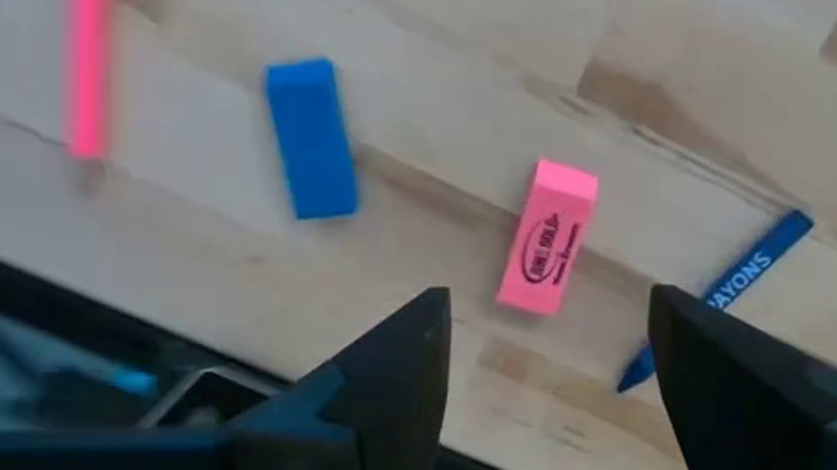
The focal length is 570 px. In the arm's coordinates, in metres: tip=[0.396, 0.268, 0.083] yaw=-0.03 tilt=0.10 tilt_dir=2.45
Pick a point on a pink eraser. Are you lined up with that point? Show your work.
Pink eraser: pixel (565, 186)
Going straight down, the gripper lands at: (557, 200)
Offset right in the image ≈ 0.003 m
Offset up in the image ≈ 0.005 m
Image right, in the arm's axes = (cos(yaw), sin(yaw)) = (cos(-0.03), sin(-0.03)) = (1.000, -0.030)
Image up, in the arm's axes = (-sin(yaw), cos(yaw)) = (0.030, 1.000)
Move = offset right * image right + offset up * image up = 0.003 * (1.000, -0.030) + 0.005 * (0.030, 1.000) = (0.003, 0.005) m
New position = tip + move = (0.396, 0.268) + (0.003, 0.005) = (0.399, 0.273) m
Length of the move = sqrt(0.003^2 + 0.005^2) = 0.006 m
Lined up (within 0.02 m)? 0.006 < 0.02, so yes
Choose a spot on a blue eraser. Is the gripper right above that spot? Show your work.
Blue eraser: pixel (304, 100)
Going straight down, the gripper lands at: (557, 200)
Offset right in the image ≈ -0.080 m
Offset up in the image ≈ 0.032 m
Image right, in the arm's axes = (cos(yaw), sin(yaw)) = (cos(-0.03), sin(-0.03)) = (1.000, -0.030)
Image up, in the arm's axes = (-sin(yaw), cos(yaw)) = (0.030, 1.000)
Move = offset right * image right + offset up * image up = -0.080 * (1.000, -0.030) + 0.032 * (0.030, 1.000) = (-0.079, 0.034) m
New position = tip + move = (0.396, 0.268) + (-0.079, 0.034) = (0.317, 0.302) m
Length of the move = sqrt((-0.079)^2 + 0.034^2) = 0.086 m
Lined up (within 0.02 m)? 0.086 >= 0.02, so no
